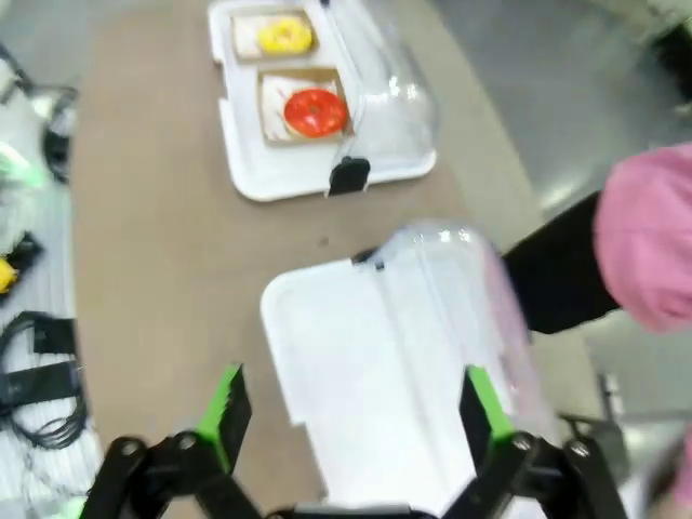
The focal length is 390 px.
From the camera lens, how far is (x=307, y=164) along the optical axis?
1.805ft

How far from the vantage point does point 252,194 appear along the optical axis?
500 millimetres

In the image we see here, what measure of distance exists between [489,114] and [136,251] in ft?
6.437

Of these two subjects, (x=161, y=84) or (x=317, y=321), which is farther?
(x=161, y=84)

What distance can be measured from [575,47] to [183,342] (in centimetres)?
350.3

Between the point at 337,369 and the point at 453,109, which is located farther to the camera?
the point at 453,109

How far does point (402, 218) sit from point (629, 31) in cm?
497.0

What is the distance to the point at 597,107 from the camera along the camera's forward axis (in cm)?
225.5

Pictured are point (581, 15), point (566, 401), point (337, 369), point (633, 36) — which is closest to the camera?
point (337, 369)

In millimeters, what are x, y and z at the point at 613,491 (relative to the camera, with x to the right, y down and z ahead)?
(70, 58, 73)

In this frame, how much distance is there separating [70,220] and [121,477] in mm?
512

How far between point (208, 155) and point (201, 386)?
32.3 cm

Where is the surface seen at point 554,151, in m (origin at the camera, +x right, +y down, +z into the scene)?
(1.196, -0.673, 1.975)

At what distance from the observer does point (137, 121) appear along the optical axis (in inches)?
20.58

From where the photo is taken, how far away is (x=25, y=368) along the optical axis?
19.49 inches

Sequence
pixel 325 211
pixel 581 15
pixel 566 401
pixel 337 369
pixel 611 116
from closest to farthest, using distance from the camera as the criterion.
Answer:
1. pixel 337 369
2. pixel 325 211
3. pixel 566 401
4. pixel 611 116
5. pixel 581 15

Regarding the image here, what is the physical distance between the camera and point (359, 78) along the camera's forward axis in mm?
400

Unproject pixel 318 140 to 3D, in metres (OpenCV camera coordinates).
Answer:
(-0.041, -0.185, 0.543)

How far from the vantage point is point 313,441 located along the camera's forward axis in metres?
0.426

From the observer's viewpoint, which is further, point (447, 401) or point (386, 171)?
point (386, 171)

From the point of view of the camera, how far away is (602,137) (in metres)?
2.156

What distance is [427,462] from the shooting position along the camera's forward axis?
0.460 metres

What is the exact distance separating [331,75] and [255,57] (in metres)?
0.131
